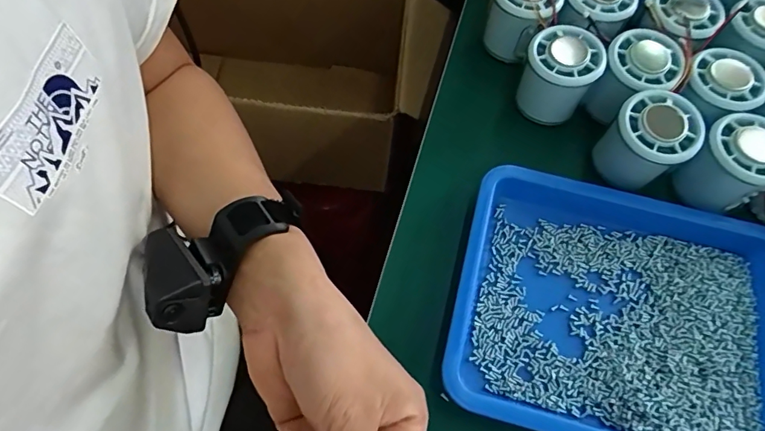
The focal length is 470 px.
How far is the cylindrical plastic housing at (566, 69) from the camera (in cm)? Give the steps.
Endpoints: (559, 24), (559, 124)
Physical size: about 8.0 cm
Size in pixels = 124 - 24 = 100 px
Depth = focal length * physical size / size in pixels = 470 * 8.0 / 100 = 37.6 cm
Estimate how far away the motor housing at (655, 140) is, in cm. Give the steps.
Endpoints: (594, 167), (696, 107)
Physical size: about 8.8 cm
Size in pixels = sqrt((696 - 594)^2 + (167 - 107)^2) = 118 px
Depth = focal length * physical size / size in pixels = 470 * 8.8 / 118 = 35.1 cm
